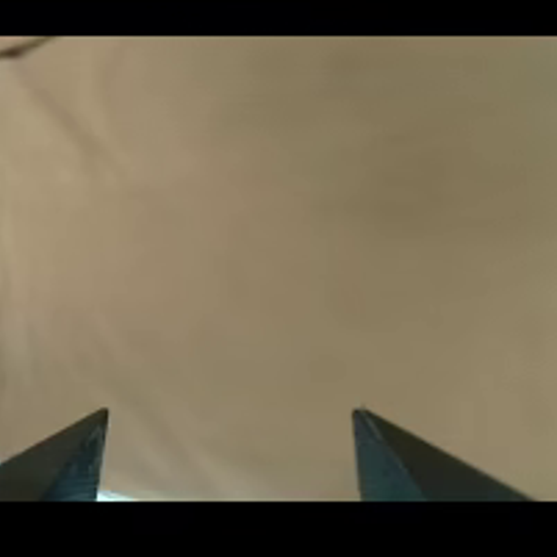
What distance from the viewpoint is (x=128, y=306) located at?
337mm

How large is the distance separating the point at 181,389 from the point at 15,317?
0.467 feet

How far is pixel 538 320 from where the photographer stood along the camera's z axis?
0.228 meters

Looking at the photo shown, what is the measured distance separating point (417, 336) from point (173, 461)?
0.153 metres

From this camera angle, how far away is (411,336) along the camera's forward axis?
0.827ft

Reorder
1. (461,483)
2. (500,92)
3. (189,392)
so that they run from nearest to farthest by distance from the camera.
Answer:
(461,483)
(500,92)
(189,392)

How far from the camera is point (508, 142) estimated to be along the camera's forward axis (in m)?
0.227

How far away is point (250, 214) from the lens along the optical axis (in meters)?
0.289

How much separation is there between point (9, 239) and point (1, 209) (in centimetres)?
2.0

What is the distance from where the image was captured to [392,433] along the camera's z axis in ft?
0.574

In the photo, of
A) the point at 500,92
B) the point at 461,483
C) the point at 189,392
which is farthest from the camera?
the point at 189,392

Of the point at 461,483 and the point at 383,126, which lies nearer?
the point at 461,483

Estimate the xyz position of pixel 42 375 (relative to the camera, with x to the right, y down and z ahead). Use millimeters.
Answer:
(-147, 60, 384)

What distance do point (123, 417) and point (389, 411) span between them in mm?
159

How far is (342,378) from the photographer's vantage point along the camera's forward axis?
0.885 feet

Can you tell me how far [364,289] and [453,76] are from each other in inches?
3.35

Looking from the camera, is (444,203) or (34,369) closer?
(444,203)

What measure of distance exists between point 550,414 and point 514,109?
10.5 cm

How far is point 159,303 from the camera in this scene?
1.064 feet

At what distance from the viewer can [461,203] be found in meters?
0.238

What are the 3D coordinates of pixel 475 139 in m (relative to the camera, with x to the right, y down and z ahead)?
(0.069, -0.049, 0.233)

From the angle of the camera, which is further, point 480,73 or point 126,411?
point 126,411

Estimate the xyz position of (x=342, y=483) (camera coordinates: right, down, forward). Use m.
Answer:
(0.027, 0.089, 0.274)
